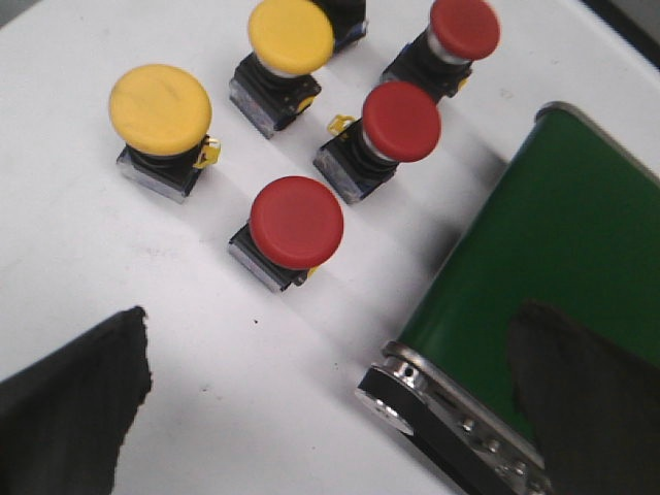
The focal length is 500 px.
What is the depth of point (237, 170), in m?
0.276
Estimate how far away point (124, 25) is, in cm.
27.9
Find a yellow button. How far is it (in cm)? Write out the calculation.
Position in the image: (159, 103)
Endpoints: (160, 65), (160, 155)
Span in the image = 155 - 65 = 90 px
Actual span ≈ 3.7 cm
Distance from the camera = focal length · actual span / span in the image = 500 · 3.7 / 90 = 20.6 cm
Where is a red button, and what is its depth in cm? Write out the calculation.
Position in the image: (296, 219)
Endpoints: (296, 176), (296, 269)
Span in the image = 269 - 176 = 93 px
Actual span ≈ 3.8 cm
Distance from the camera = focal length · actual span / span in the image = 500 · 3.8 / 93 = 20.4 cm
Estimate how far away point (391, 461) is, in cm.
26.0
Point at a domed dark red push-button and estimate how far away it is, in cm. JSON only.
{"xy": [464, 25], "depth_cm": 24.9}
